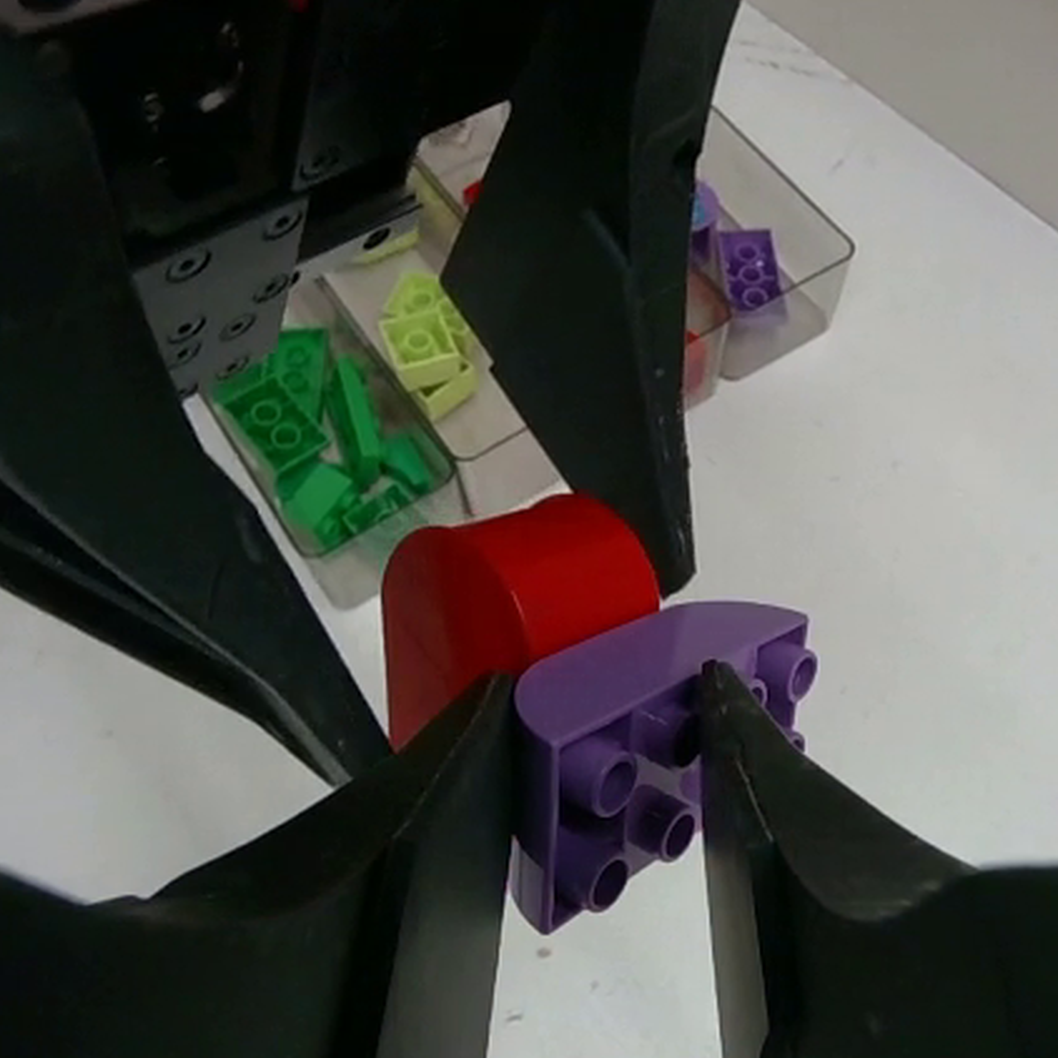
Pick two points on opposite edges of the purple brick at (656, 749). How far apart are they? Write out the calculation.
True size ~ 3.5 cm
Edges: (608, 632), (693, 838)
Apparent size = sqrt((693 - 608)**2 + (838 - 632)**2) = 223 px
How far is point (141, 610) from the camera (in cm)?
15.1
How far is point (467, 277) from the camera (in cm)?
18.9
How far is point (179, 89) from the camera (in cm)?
12.1
